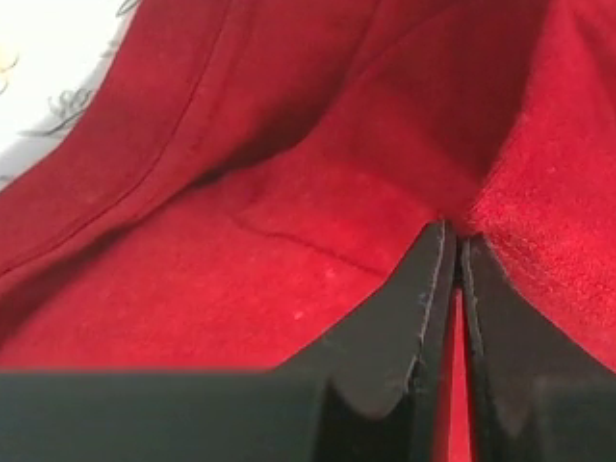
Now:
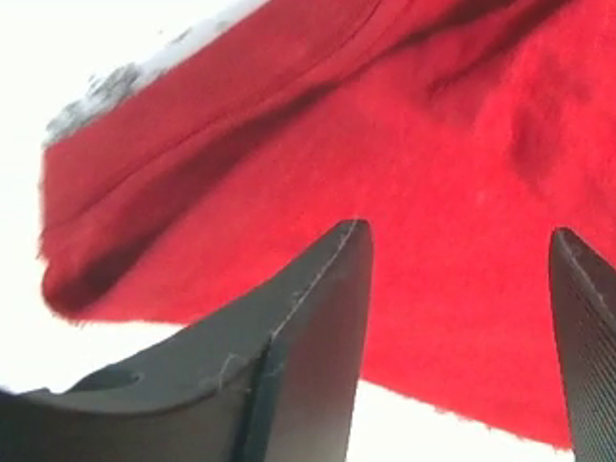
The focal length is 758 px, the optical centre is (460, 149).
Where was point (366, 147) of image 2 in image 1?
[173, 280]
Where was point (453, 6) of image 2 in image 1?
[245, 140]
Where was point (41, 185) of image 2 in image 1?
out of view
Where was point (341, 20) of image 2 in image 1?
[130, 164]
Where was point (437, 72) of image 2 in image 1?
[235, 204]
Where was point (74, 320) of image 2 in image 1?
out of view
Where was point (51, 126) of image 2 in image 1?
out of view
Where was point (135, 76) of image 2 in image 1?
out of view
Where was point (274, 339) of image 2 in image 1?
on the gripper
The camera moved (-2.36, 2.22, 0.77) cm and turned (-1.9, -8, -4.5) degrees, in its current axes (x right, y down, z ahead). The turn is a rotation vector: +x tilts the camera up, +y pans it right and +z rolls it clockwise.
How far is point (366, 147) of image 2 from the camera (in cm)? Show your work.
Match in image 1: (173, 280)
Lens distortion: small
Corrected for the turn = (173, 280) rotated by (1.9, 8, 4.5) degrees = (282, 232)
Disparity in y = 232 - 147 = 85 px
Pixels from centre = 232 - 149 = 83 px
Depth = (focal length × move down - pixels from centre × move ahead) / disparity = (758 × 2.22 - 83 × 0.77) / 85 = (1682.76 - 63.91) / 85 = 1618.85 / 85 = 19.0 cm
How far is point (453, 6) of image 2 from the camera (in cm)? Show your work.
Match in image 1: (245, 140)
Lens distortion: small
Corrected for the turn = (245, 140) rotated by (1.9, 8, 4.5) degrees = (358, 103)
Disparity in y = 103 - 6 = 97 px
Pixels from centre = 103 - 149 = -46 px
Depth = (focal length × move down - pixels from centre × move ahead) / disparity = (758 × 2.22 - (-46) × 0.77) / 97 = (1682.76 - (-35.42)) / 97 = 1718.18 / 97 = 17.7 cm
